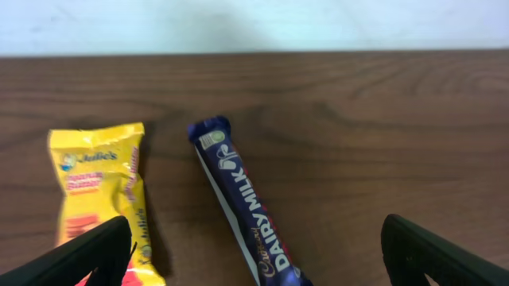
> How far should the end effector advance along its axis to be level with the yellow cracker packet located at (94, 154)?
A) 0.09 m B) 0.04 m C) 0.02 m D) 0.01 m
A
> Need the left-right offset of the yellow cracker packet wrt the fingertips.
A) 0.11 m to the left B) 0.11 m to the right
A
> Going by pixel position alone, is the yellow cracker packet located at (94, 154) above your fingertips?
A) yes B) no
A
